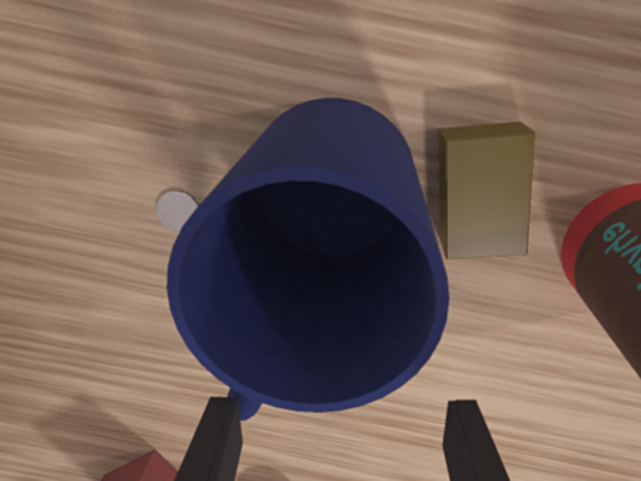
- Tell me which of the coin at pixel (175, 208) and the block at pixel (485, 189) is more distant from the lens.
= coin
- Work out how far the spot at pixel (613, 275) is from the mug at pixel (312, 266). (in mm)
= 107
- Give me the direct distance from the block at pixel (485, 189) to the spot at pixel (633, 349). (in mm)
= 69
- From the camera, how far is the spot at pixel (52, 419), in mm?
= 273
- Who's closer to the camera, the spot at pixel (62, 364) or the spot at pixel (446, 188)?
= spot at pixel (446, 188)
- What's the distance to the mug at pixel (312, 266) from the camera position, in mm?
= 202
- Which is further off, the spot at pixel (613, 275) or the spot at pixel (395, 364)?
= spot at pixel (613, 275)
